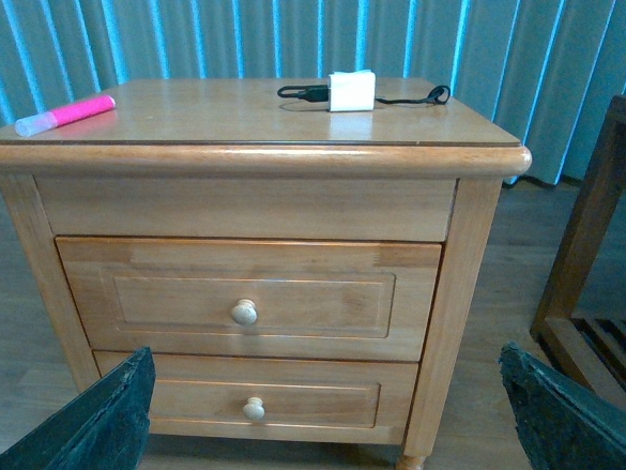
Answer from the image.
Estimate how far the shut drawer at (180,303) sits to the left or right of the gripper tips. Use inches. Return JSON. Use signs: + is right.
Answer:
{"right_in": -4.7}
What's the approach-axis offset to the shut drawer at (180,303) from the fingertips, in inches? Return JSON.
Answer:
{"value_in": 11.3}
